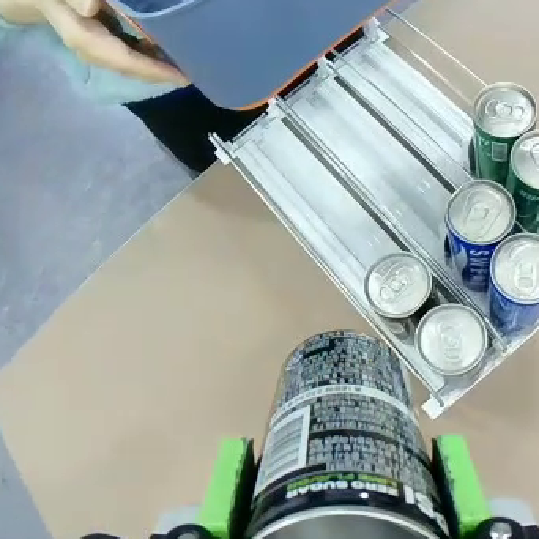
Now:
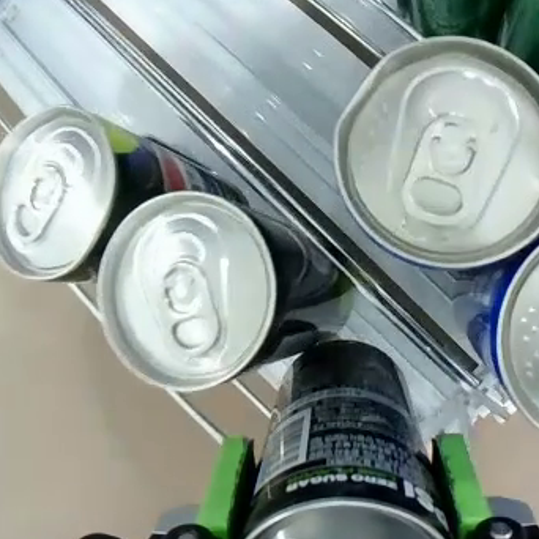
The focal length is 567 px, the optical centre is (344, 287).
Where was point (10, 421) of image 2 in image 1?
[227, 360]
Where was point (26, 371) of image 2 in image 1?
[247, 331]
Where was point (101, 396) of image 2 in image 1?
[294, 346]
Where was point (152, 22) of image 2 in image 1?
[347, 161]
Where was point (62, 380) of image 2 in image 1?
[270, 337]
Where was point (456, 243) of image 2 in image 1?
[480, 238]
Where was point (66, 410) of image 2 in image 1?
[269, 354]
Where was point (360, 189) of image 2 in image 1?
[452, 221]
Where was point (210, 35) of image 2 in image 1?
[378, 173]
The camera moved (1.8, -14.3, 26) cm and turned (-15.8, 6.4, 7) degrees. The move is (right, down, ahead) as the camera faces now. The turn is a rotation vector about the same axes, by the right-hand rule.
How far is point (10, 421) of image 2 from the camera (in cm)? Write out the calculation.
In image 1: (227, 360)
Lens distortion: too large to triangulate
Depth by eye ≈ 29.1 cm
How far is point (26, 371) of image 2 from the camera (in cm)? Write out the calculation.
In image 1: (247, 331)
Lens distortion: too large to triangulate
Depth by eye ≈ 28.8 cm
